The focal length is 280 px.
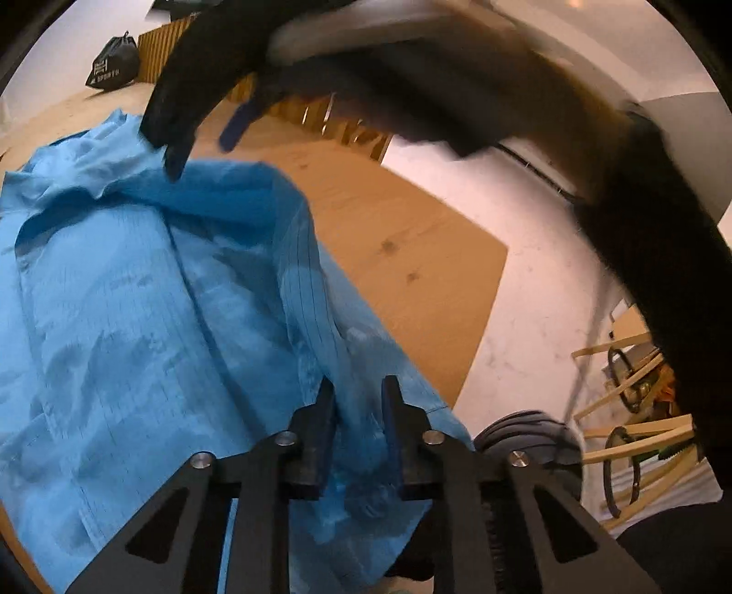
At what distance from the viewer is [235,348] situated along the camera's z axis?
143mm

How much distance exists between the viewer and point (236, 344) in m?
0.14

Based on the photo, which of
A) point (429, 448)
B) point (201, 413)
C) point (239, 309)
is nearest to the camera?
point (429, 448)

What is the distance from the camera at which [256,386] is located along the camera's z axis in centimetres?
13.5

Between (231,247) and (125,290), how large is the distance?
0.08 m

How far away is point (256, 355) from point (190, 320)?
4.6 cm

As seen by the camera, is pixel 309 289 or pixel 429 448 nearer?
pixel 429 448

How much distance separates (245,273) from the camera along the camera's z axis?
0.17m

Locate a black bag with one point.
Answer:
[112, 62]

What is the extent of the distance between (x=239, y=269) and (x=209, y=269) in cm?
2.2

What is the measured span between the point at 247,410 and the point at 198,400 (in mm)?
26

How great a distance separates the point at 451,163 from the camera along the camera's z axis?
2.13 m

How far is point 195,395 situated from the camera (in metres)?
0.12

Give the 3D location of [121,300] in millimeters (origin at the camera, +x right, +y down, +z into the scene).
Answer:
(-156, -4, 132)

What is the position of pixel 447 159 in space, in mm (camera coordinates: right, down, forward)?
(769, -1337, 2185)

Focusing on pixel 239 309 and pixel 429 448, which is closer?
pixel 429 448

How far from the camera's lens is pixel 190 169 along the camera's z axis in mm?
158

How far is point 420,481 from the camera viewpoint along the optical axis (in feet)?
0.20
